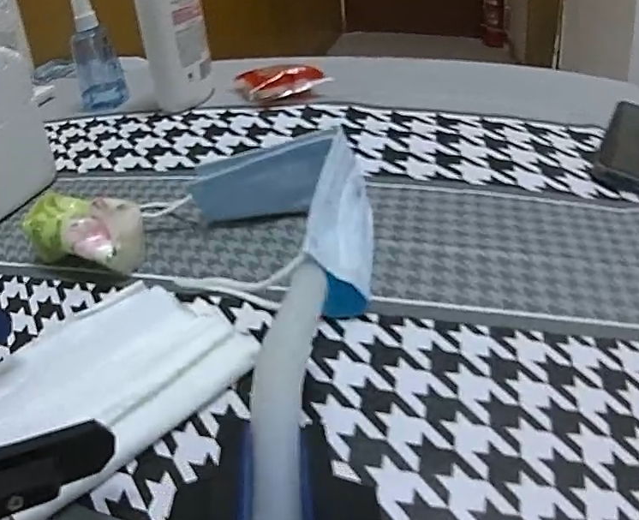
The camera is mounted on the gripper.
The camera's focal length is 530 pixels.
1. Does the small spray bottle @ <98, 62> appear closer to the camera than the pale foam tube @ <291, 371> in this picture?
No
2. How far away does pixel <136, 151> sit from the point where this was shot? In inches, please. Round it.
Approx. 16 in
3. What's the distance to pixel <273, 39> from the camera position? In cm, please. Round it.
Approx. 231 cm
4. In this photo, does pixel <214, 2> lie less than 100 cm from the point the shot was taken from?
No
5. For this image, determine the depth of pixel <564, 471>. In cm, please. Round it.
Approx. 16 cm
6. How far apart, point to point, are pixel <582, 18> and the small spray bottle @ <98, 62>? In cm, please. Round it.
Approx. 162 cm
